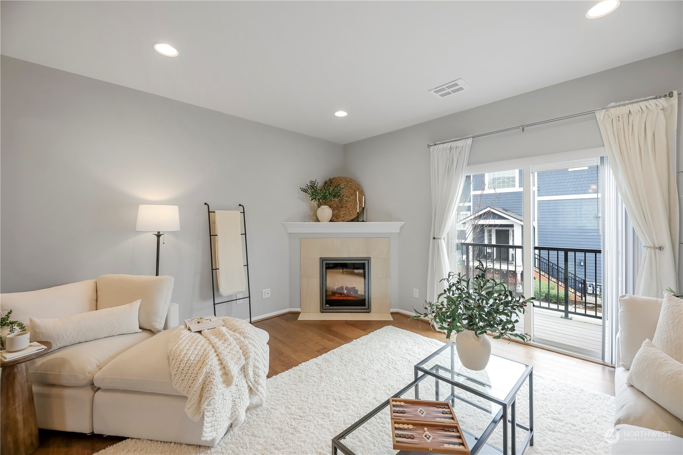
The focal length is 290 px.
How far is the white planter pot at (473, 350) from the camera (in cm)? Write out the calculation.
Edge pixels: (473, 331), (473, 370)
True size ≈ 22.0 cm
Apparent size = 370 − 331 = 39 px
Distance = focal length × true size ÷ apparent size = 290 × 22.0 ÷ 39 = 163.6 cm
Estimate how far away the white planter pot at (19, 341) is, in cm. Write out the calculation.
Edge pixels: (5, 342), (30, 342)
True size ≈ 13.1 cm
Apparent size = 30 − 5 = 25 px
Distance = focal length × true size ÷ apparent size = 290 × 13.1 ÷ 25 = 152.0 cm
